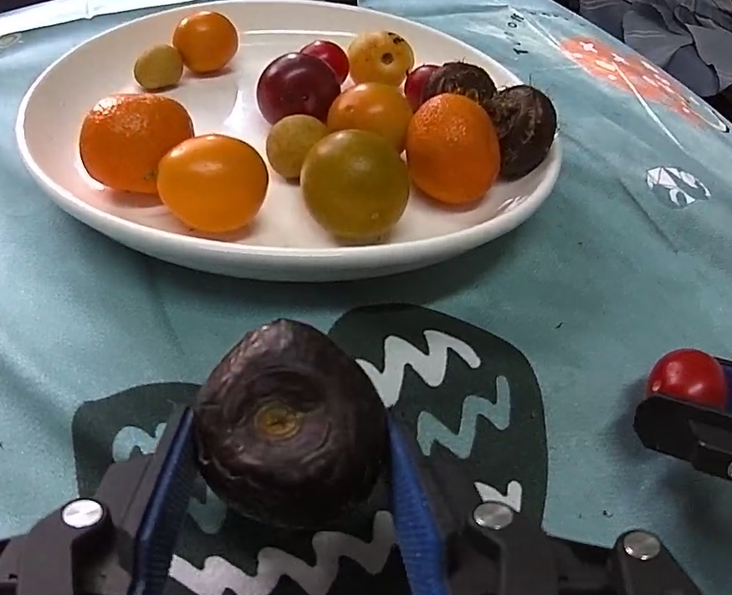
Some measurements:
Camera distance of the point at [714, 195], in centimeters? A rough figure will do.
26 centimeters
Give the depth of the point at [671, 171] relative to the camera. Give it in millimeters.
256 millimeters
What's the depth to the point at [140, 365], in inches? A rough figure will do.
6 inches
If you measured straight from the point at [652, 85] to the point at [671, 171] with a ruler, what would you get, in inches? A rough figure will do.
7 inches
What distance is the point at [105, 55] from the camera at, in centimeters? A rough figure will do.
24 centimeters
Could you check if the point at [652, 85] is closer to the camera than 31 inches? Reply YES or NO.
YES
